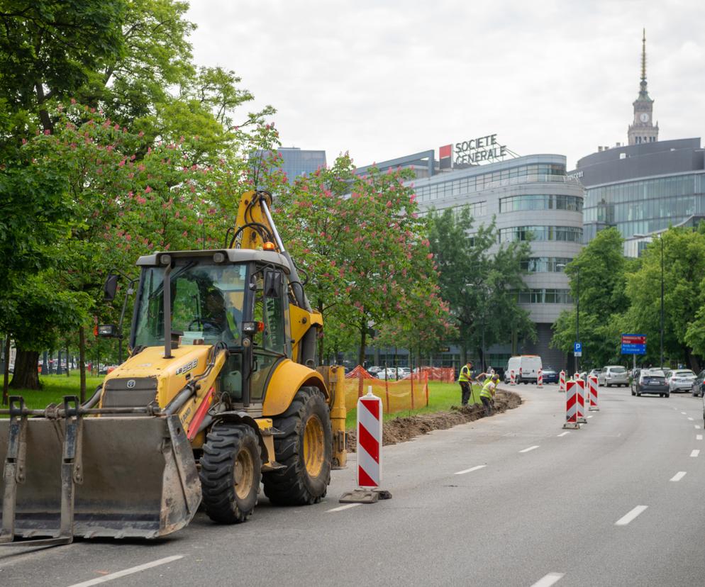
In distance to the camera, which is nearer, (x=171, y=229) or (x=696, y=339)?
(x=171, y=229)

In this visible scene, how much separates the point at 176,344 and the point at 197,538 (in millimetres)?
2298

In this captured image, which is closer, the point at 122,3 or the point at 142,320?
the point at 142,320

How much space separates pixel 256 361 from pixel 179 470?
8.34 feet

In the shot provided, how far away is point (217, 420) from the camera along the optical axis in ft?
34.2

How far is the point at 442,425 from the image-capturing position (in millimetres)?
28438

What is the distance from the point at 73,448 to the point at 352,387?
20127mm

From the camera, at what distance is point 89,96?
3438 cm

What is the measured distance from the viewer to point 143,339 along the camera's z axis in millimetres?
11102

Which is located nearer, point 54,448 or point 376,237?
point 54,448

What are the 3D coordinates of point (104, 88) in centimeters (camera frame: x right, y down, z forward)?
(-855, -705, 3441)

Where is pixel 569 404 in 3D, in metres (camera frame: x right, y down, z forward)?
(6.11, 3.13, 28.14)

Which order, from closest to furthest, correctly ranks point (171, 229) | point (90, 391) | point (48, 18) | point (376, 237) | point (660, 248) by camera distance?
point (48, 18)
point (171, 229)
point (376, 237)
point (90, 391)
point (660, 248)

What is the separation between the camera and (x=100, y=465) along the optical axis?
9.16m

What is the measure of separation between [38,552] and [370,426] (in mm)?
5175

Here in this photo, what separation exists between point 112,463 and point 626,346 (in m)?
74.3

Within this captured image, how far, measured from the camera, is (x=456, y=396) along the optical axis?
44469mm

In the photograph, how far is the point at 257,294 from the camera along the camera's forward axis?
37.2 feet

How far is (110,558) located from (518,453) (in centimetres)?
1296

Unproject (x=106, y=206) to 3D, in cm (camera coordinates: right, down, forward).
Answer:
(-643, -227, 2609)

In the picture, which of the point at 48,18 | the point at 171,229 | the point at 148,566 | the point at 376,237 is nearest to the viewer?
the point at 148,566

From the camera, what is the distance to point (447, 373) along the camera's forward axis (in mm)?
76188

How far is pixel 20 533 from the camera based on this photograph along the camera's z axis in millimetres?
9055
